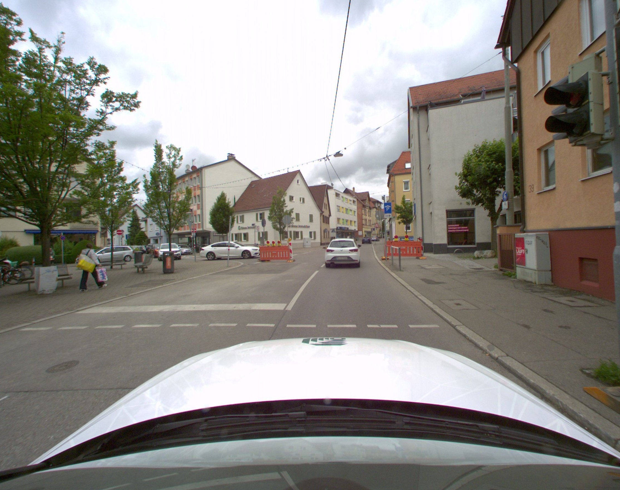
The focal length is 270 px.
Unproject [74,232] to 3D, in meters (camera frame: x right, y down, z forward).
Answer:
(-24.79, -1.38, 29.20)

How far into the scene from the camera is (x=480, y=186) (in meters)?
14.0

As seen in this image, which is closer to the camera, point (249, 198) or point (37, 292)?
point (37, 292)

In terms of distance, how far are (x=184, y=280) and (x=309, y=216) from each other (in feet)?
97.3

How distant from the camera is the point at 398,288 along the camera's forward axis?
24.9 feet

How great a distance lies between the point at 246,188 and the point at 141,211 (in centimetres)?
2947

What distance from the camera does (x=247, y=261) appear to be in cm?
1910

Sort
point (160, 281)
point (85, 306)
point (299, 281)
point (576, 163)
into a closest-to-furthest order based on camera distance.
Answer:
point (576, 163)
point (85, 306)
point (299, 281)
point (160, 281)

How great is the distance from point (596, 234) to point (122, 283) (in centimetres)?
1433

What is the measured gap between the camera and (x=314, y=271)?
11.9 metres

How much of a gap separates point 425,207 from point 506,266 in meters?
11.4

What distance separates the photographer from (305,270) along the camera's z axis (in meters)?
12.4

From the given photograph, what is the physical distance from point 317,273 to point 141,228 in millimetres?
70833

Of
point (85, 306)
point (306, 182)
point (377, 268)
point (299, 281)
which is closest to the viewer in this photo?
point (85, 306)

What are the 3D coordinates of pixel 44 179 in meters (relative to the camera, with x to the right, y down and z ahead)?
(-7.47, -1.84, 7.81)

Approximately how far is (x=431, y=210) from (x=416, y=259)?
6360 mm

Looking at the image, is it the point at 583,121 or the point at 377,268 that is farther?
the point at 377,268

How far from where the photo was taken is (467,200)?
17.7 m

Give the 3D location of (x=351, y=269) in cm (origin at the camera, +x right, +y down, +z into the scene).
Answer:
(192, 111, 1210)

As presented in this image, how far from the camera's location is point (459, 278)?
851 centimetres

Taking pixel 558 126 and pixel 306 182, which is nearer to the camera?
pixel 558 126

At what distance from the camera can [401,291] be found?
289 inches

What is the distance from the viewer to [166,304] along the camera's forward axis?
6.53 metres
